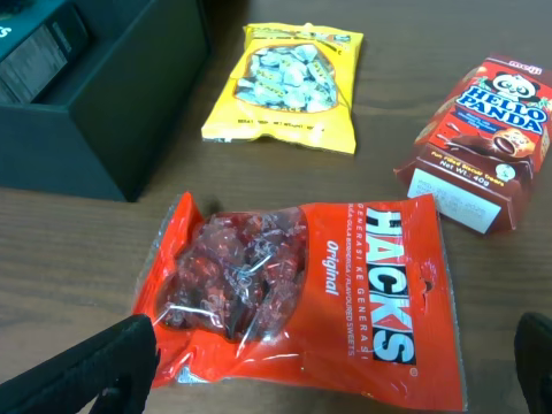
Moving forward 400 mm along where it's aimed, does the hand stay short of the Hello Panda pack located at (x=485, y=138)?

no

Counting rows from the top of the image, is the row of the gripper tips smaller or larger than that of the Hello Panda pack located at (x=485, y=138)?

larger

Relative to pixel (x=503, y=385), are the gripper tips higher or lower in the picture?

higher

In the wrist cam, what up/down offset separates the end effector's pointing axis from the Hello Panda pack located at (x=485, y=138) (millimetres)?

12 mm up

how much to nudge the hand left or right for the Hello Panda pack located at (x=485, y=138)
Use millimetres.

97 mm to the right

